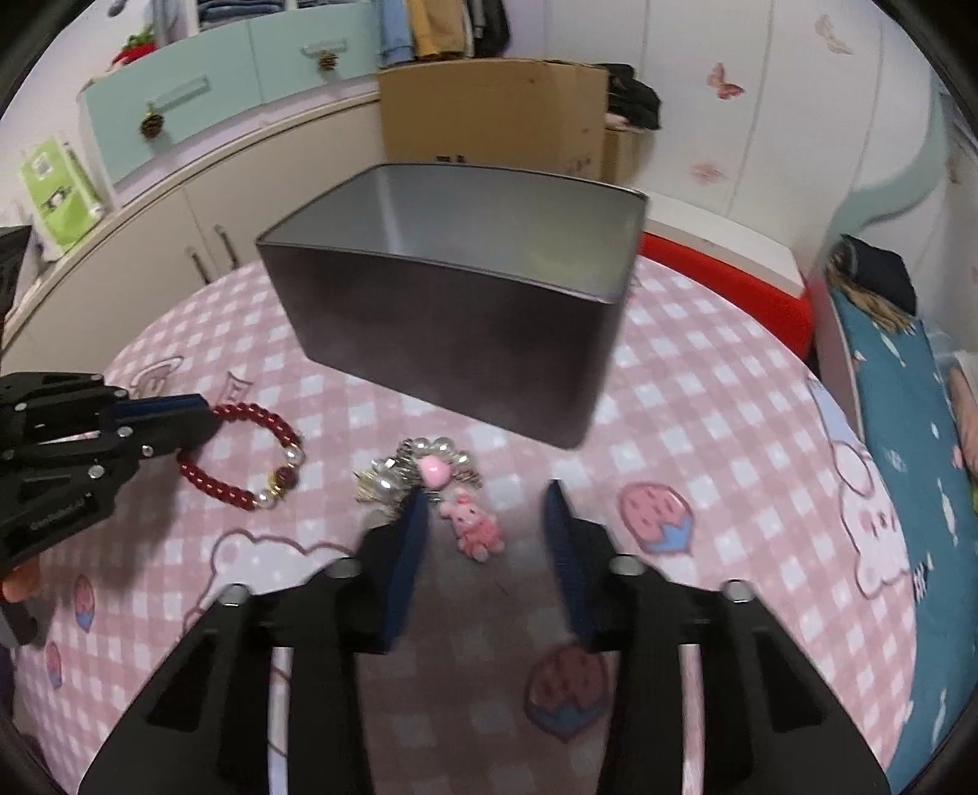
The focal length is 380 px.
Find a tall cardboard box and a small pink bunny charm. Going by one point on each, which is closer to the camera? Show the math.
Tall cardboard box: pixel (483, 111), depth ≈ 57.1 cm
Small pink bunny charm: pixel (477, 531), depth ≈ 12.0 cm
Compare the depths: 12.0 < 57.1
Closer: small pink bunny charm
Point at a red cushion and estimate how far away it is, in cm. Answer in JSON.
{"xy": [786, 315], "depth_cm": 82.0}
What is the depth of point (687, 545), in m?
0.114
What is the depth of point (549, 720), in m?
0.083
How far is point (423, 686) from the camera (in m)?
0.091
